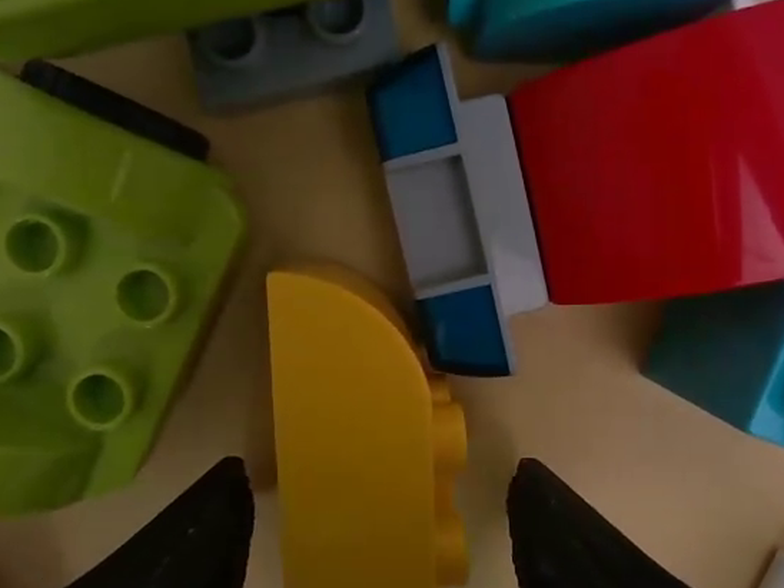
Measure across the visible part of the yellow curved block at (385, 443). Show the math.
True span ≈ 2.4 cm
Opposite edges: (275, 449), (467, 439)
Span in the image = sqrt((467 - 275)^2 + (449 - 439)^2) = 192 px
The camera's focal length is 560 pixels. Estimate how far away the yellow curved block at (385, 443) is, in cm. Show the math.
Depth = focal length * true span / span in the image = 560 * 2.4 / 192 = 7.0 cm
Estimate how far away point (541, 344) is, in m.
0.098
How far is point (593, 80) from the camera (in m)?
0.072
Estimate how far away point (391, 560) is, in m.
0.070
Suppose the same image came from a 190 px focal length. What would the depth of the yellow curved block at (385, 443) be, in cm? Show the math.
Depth = focal length * true span / span in the image = 190 * 2.4 / 192 = 2.4 cm
